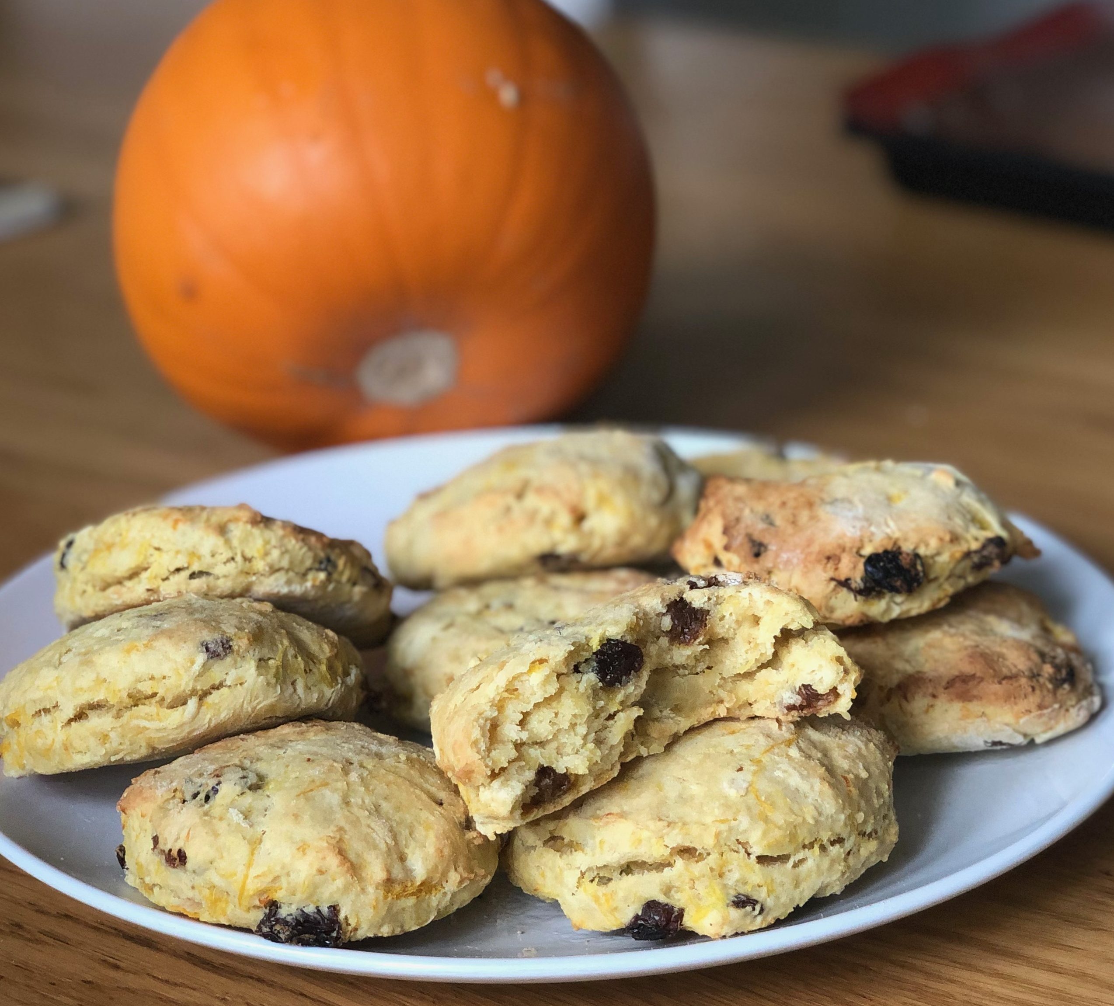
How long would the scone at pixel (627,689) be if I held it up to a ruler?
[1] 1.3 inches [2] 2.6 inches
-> 2
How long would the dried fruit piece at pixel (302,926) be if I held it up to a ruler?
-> 0.5 inches
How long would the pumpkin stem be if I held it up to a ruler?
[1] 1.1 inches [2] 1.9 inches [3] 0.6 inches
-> 1
